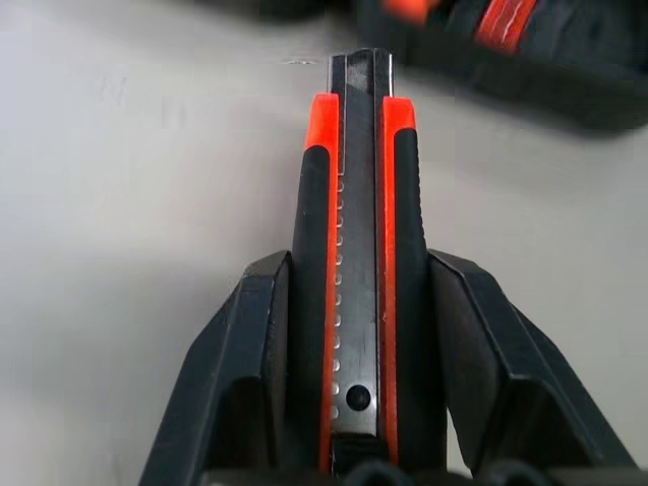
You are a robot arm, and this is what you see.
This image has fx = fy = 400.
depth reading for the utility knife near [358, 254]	0.093 m
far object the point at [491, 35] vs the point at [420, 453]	The point at [491, 35]
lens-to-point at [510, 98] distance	0.160 m
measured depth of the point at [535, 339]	0.064 m
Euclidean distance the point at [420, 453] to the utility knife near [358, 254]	0.043 m
